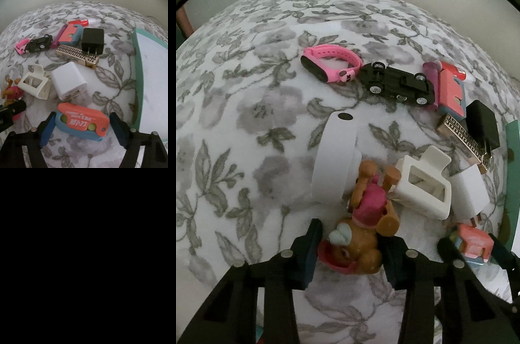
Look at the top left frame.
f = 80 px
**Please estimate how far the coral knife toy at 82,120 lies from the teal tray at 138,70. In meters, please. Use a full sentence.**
The actual distance between the coral knife toy at 82,120 and the teal tray at 138,70 is close to 0.12 meters.

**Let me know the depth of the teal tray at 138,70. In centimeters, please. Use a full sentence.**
The teal tray at 138,70 has a depth from the camera of 12 centimeters.

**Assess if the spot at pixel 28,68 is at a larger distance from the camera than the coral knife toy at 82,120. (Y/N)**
Y.

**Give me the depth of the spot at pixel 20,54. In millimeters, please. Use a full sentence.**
Measured from the camera, the spot at pixel 20,54 is 169 millimeters away.

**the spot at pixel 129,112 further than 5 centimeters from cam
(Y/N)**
Y.

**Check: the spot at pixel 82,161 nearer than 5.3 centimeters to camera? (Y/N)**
N.

